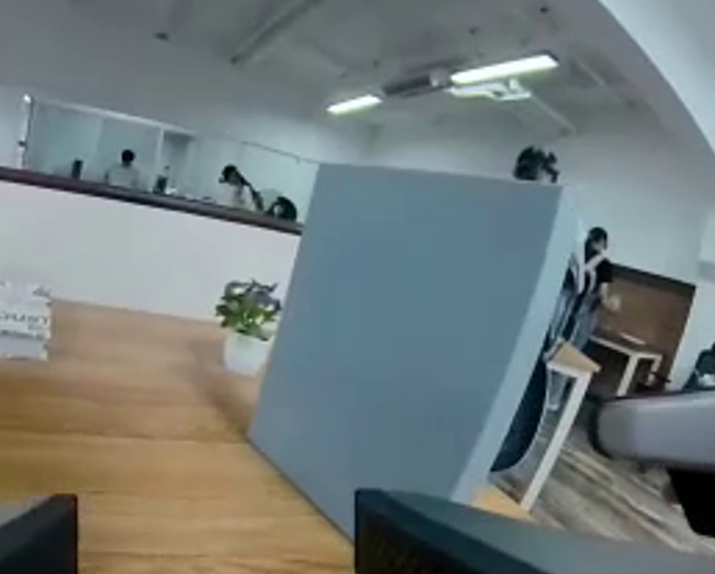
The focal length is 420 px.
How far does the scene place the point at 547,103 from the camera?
4.438 meters

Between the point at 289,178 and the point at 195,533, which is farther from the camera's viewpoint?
the point at 289,178

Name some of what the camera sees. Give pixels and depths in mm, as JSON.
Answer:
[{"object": "small potted plant", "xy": [248, 317], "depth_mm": 606}]

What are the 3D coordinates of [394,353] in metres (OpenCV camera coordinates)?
(0.031, 0.054, 0.348)

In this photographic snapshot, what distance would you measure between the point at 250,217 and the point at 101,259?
12.98 inches

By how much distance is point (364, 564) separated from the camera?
10.8 cm

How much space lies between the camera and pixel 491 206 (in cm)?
30.7

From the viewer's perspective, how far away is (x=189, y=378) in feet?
1.815

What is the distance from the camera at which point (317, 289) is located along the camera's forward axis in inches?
16.16

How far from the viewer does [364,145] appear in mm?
7024

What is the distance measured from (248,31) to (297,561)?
5.882m

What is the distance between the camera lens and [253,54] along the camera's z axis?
16.967 ft

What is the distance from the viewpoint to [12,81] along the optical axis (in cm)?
387.1

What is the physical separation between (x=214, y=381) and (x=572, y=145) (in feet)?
16.859

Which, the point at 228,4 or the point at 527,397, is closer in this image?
the point at 527,397

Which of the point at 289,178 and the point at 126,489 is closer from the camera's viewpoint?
the point at 126,489

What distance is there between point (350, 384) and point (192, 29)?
19.703ft

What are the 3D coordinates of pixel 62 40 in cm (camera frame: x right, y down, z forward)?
(-369.8, -344.8, 413.6)
